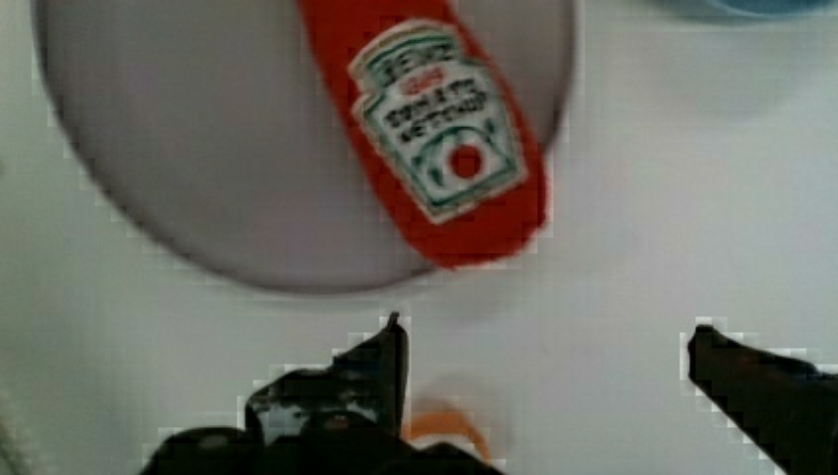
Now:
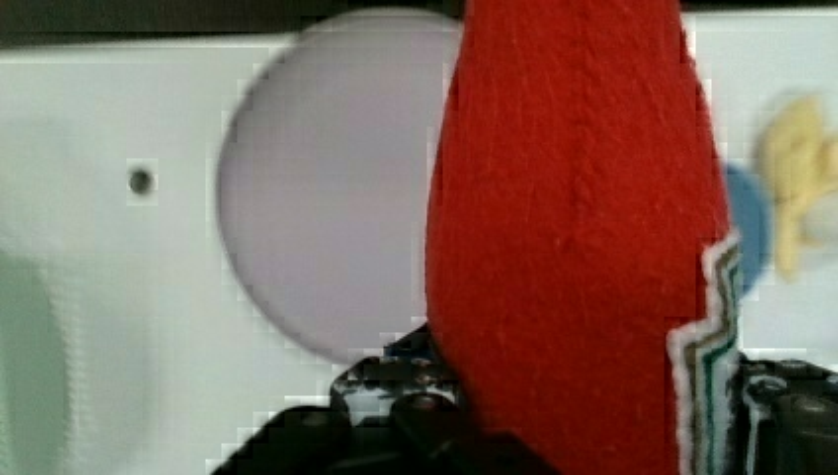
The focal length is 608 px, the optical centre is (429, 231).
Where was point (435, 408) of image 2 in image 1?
on the gripper
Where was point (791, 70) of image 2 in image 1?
out of view
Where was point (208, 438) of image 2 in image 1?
out of view
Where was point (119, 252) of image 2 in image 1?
out of view
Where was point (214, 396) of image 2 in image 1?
out of view
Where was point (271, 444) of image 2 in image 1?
on the gripper
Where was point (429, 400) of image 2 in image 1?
on the gripper
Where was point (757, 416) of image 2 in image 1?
on the gripper
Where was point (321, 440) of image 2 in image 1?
on the gripper
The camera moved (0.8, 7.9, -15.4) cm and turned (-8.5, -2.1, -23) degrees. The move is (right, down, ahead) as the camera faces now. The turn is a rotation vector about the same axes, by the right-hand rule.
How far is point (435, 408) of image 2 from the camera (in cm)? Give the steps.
In image 1: it moves with the camera, so can't triangulate
Depth ~ 10.7 cm
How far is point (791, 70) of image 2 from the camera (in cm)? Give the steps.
In image 1: out of view, so can't triangulate
Depth ~ 42.9 cm
